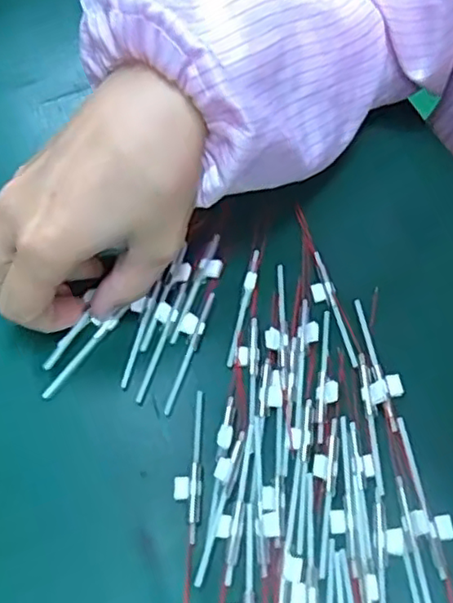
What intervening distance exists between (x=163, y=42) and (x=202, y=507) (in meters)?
0.177

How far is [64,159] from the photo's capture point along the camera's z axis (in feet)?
0.788

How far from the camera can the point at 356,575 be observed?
241 millimetres

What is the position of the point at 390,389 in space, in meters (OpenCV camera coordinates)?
(0.070, 0.037, 0.275)

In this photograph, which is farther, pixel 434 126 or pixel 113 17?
pixel 434 126

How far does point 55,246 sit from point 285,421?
0.387ft

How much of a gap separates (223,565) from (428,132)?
242mm

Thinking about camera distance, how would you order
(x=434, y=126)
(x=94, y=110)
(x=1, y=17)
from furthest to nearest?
(x=1, y=17)
(x=434, y=126)
(x=94, y=110)

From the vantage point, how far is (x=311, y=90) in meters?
0.276

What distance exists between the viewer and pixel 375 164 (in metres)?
0.338

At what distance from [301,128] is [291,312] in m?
0.083

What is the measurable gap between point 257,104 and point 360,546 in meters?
0.178

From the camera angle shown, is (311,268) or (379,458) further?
(311,268)

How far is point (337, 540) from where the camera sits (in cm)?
24.8

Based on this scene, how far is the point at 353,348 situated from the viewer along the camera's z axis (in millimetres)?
284

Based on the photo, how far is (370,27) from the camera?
0.281 m

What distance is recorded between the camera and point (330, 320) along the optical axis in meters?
0.292

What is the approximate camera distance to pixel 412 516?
248 millimetres

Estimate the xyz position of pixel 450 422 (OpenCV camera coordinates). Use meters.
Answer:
(0.104, 0.055, 0.298)

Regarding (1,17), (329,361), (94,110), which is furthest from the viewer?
(1,17)

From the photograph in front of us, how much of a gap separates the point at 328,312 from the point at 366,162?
97 mm

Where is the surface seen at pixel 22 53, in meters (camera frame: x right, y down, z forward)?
(-0.165, -0.202, 0.505)

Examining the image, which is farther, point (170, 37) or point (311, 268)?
point (311, 268)
